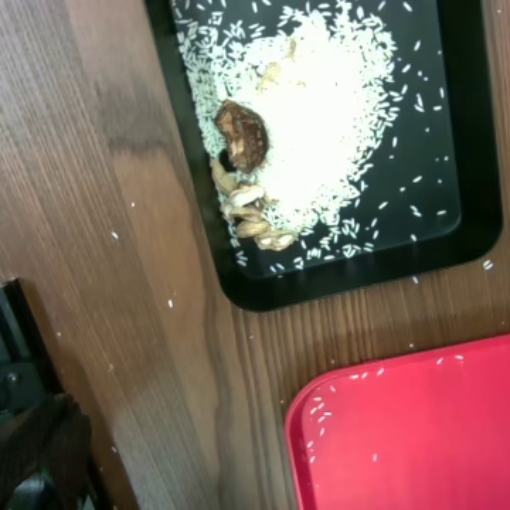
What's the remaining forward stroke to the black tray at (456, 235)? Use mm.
roughly 241 millimeters
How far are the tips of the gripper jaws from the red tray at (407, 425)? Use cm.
roughly 31.5 centimeters
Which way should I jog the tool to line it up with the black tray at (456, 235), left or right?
right
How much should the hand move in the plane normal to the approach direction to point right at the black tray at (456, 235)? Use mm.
110 millimeters right / 64 millimeters down
